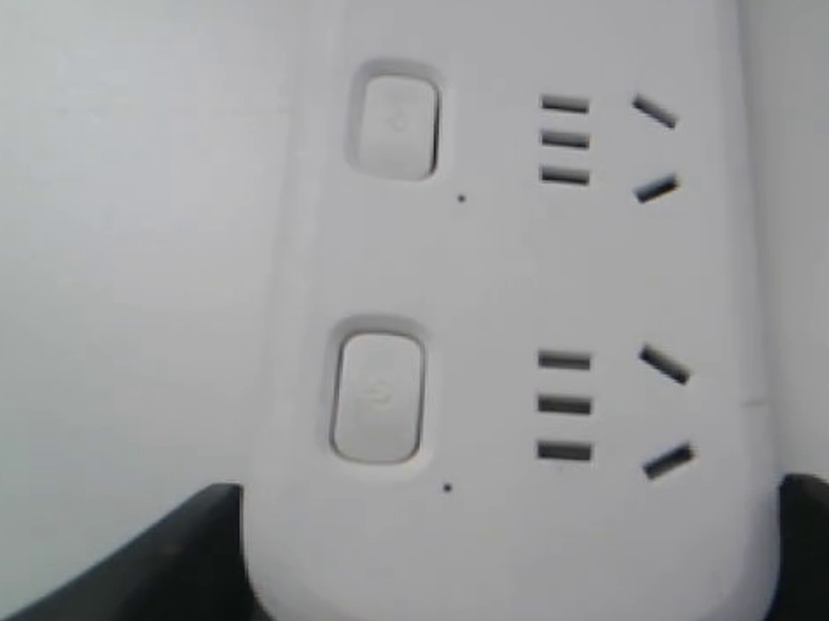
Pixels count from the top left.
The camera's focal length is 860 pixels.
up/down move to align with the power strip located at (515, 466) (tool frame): Up: 1.8 cm.
